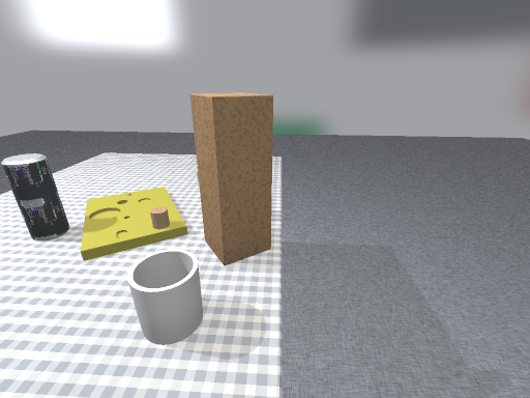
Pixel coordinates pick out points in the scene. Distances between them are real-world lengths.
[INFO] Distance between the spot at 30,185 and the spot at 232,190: 31.3 cm
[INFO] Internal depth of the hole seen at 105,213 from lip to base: 0.7 cm
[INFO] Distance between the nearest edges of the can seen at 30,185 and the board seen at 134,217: 2.5 cm
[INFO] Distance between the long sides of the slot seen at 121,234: 1.6 cm
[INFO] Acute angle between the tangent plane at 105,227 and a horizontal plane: 0°
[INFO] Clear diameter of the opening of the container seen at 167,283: 5.7 cm
